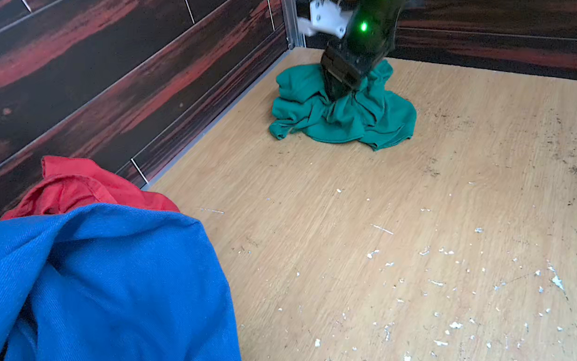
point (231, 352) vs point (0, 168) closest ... Point (231, 352).
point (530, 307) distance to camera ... 31.1 cm.
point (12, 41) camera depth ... 36.0 cm.
